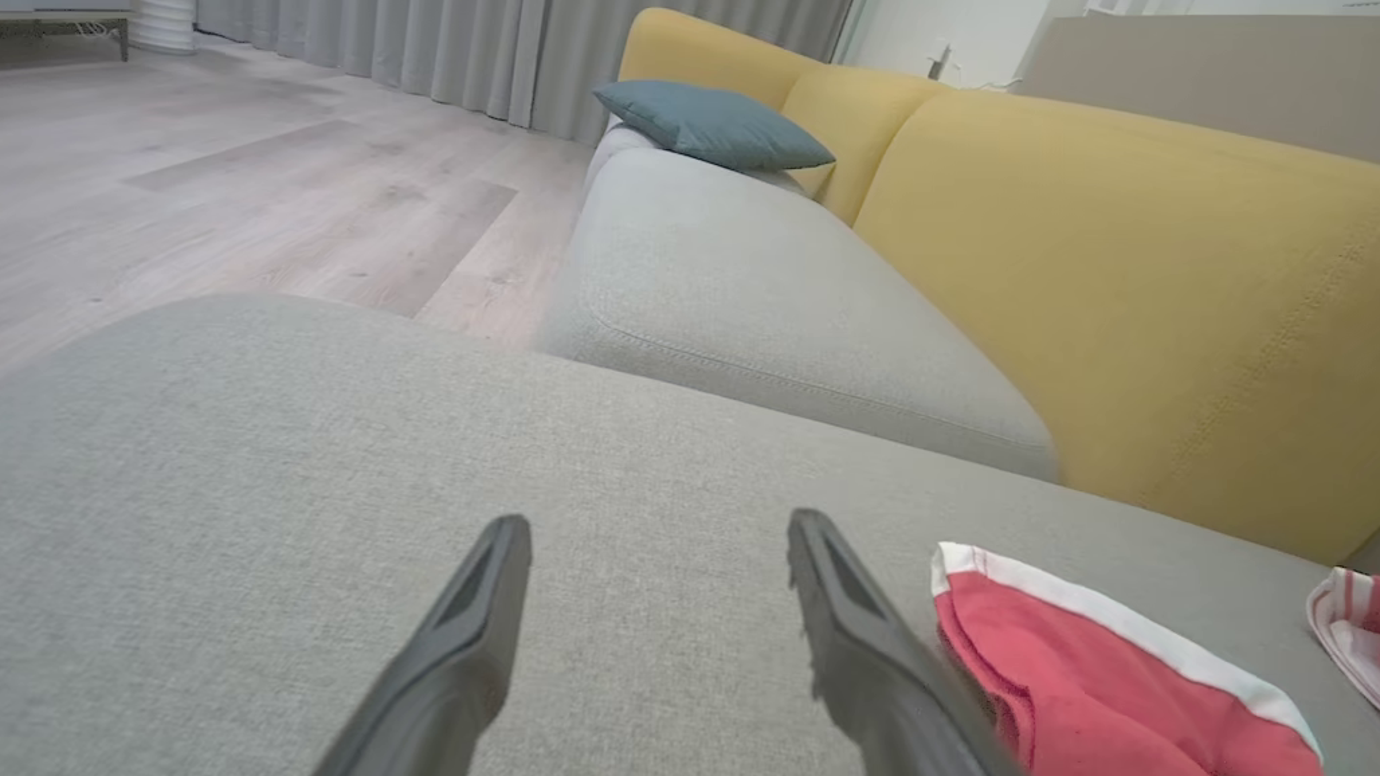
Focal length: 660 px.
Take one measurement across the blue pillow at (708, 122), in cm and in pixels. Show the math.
Actual size ≈ 65.8 cm
Endpoints: (597, 88), (833, 162)
Size in the image = sqrt((833 - 597)^2 + (162 - 88)^2) = 247 px
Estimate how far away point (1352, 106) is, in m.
0.805
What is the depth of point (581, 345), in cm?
61.8
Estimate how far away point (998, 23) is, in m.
1.737
